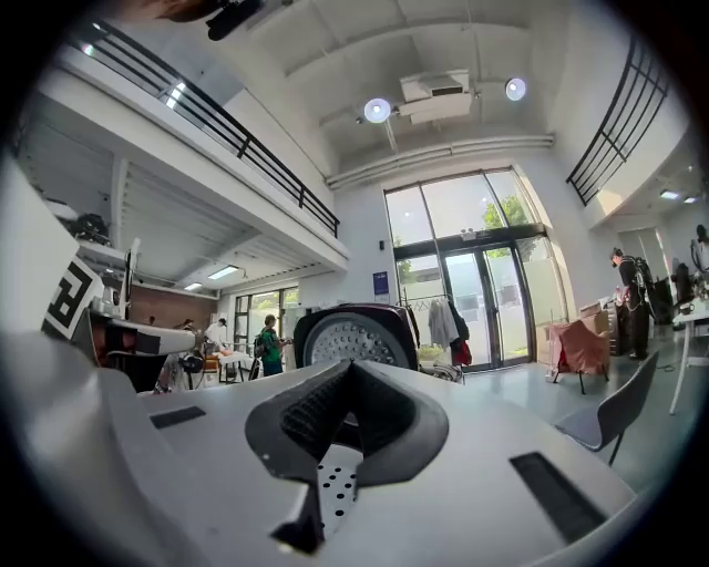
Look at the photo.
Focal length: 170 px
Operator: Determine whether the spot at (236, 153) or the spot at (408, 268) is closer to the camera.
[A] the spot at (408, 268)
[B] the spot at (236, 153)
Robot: B
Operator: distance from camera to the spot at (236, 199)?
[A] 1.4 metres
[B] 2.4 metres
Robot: A
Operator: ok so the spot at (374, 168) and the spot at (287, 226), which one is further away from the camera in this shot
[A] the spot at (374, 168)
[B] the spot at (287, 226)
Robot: A
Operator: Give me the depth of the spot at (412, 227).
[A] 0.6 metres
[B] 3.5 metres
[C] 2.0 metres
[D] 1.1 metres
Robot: B
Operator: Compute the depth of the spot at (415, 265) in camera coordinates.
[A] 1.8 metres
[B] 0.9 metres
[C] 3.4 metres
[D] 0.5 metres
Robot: C
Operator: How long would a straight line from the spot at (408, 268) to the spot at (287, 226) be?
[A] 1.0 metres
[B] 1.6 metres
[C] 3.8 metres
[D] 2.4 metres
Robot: D
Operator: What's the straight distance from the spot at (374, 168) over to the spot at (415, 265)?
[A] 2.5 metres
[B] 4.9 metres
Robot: A
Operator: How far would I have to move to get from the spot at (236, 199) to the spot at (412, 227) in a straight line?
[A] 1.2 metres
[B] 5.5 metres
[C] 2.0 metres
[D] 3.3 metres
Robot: D
